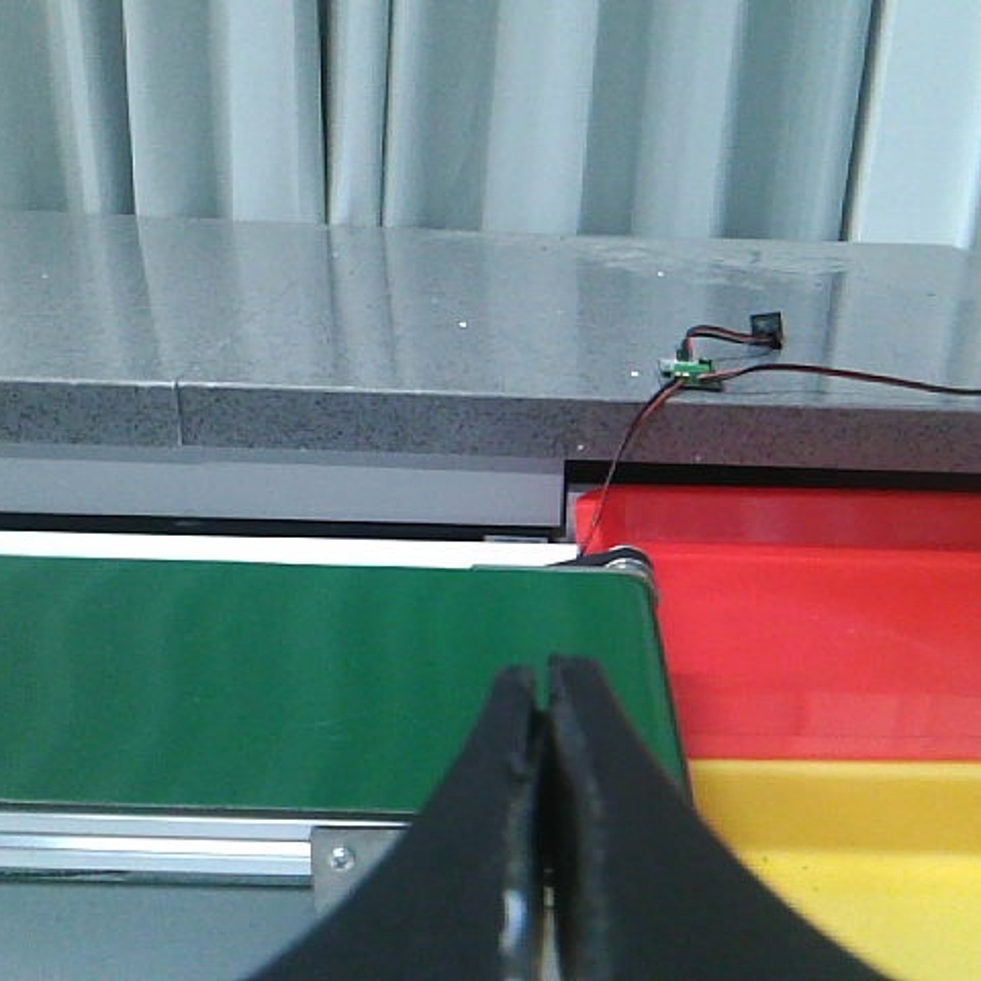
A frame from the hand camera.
Because of the green conveyor belt @ <109, 683>, which side of the frame is the risky lane, left or right?
Answer: left
In the camera view, is neither 'the gripper is left of the green conveyor belt @ <109, 683>' nor 'the green conveyor belt @ <109, 683> is right of the gripper' false?
Answer: no
